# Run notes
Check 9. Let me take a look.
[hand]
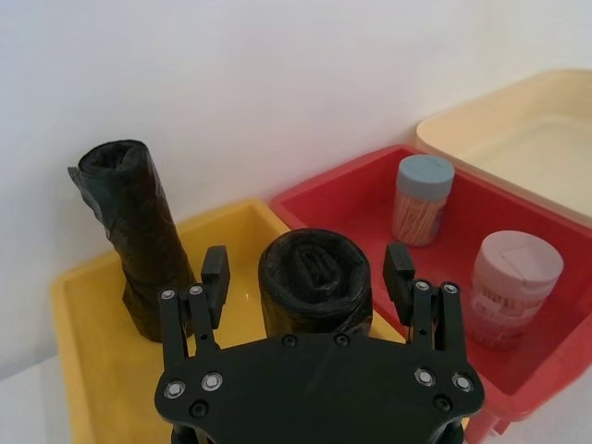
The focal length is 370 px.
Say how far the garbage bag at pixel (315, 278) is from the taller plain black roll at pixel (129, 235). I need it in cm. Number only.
16.0

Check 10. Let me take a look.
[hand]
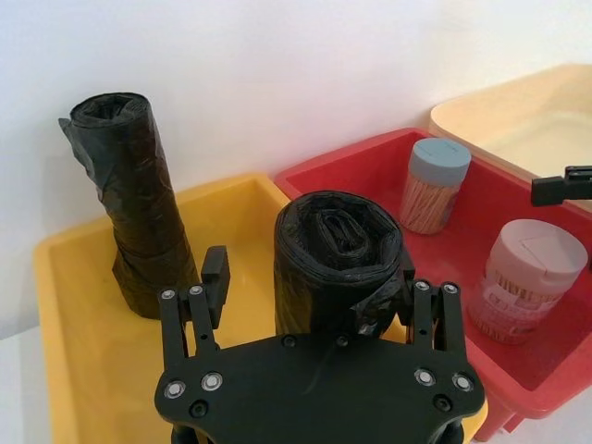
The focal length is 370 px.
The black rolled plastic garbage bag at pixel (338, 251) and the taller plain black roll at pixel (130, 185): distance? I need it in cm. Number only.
14.8

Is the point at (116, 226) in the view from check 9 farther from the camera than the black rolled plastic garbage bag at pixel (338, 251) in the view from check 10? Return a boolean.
true

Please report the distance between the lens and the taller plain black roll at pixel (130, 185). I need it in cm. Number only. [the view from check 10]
21.9

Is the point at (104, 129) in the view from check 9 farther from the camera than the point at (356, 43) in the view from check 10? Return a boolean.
false

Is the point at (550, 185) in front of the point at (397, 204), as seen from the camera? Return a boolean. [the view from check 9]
false

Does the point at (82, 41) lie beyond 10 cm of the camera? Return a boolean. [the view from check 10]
true

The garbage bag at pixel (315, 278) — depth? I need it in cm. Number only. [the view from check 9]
13.6

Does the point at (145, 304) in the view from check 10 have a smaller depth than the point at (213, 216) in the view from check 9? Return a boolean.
true

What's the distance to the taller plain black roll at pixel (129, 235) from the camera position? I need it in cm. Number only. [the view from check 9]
24.3

